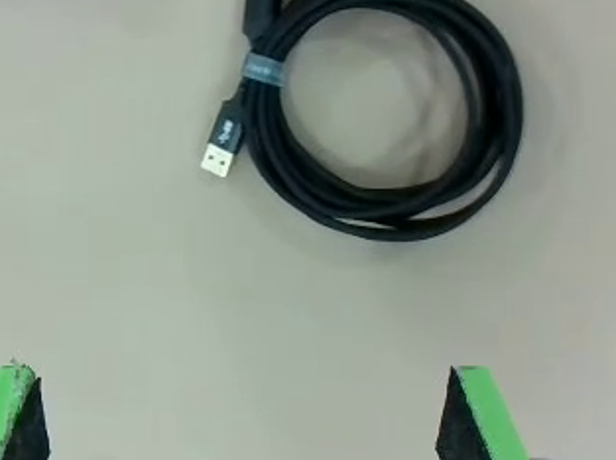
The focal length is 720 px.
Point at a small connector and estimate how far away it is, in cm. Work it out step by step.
Position in the image: (229, 132)
Endpoints: (212, 172), (239, 104)
Size in pixels = √((239 − 212)² + (172 − 104)²) = 73 px
True size ≈ 3.3 cm
Distance = focal length × true size / size in pixels = 720 × 3.3 / 73 = 32.5 cm
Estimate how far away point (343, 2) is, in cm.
30.1
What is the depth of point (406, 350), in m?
0.333
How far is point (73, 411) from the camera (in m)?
0.366
